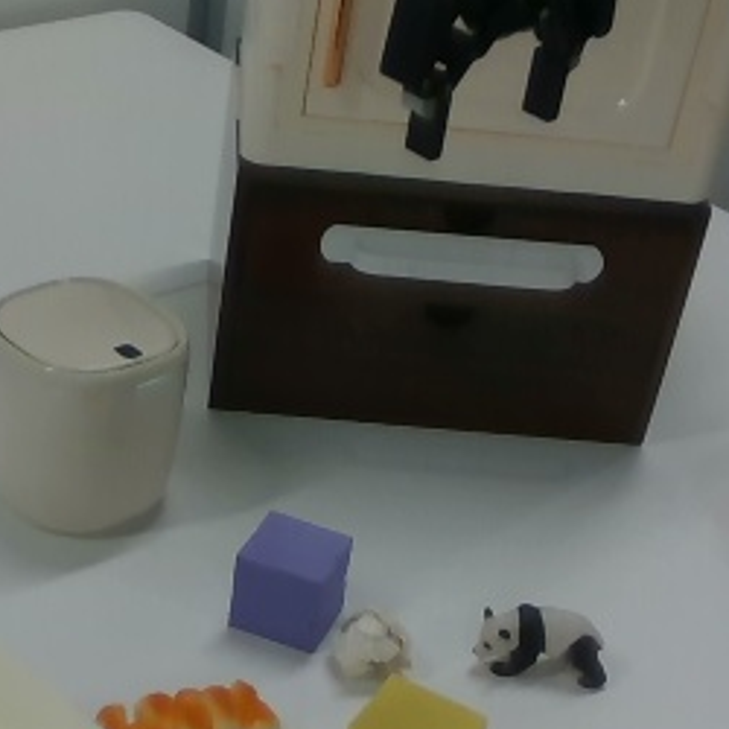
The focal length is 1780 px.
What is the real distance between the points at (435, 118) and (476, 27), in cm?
5.0
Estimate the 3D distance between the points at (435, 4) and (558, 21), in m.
0.099
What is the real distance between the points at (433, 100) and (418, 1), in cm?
5.7
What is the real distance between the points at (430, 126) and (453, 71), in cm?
3.3
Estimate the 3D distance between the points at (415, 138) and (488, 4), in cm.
7.9
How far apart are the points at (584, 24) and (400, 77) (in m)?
0.132
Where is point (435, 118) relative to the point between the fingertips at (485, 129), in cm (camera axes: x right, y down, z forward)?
-3.4, 0.2, -4.3
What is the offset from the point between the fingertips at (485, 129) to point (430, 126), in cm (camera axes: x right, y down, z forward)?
-3.7, 0.6, -4.3
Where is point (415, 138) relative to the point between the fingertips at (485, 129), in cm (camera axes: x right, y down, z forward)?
-4.3, 1.1, -3.5
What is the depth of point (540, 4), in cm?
93.2
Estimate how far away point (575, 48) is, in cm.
96.8
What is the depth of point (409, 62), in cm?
91.0
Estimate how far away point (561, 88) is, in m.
0.982
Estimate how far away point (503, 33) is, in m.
0.925
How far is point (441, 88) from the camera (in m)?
0.915
